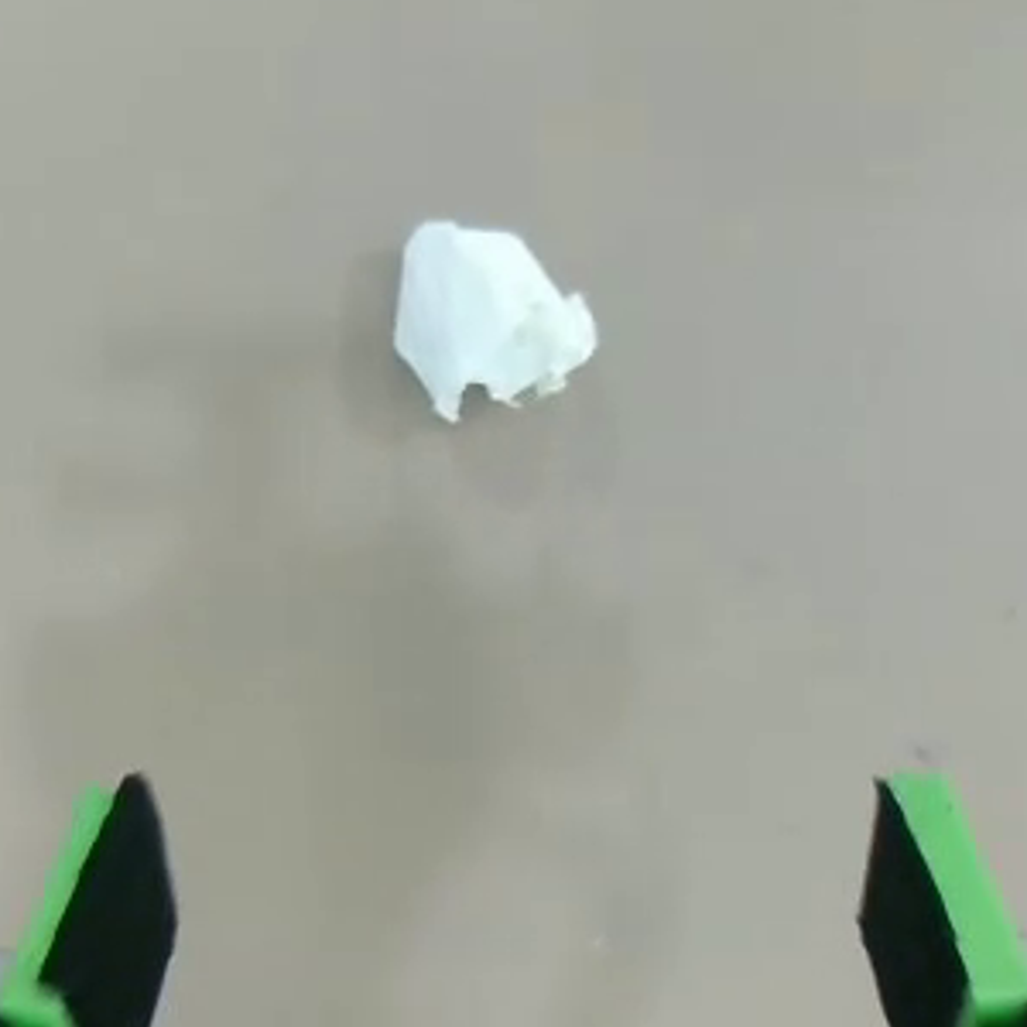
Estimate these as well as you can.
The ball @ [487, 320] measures 55mm across.
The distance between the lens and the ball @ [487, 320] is 300mm.
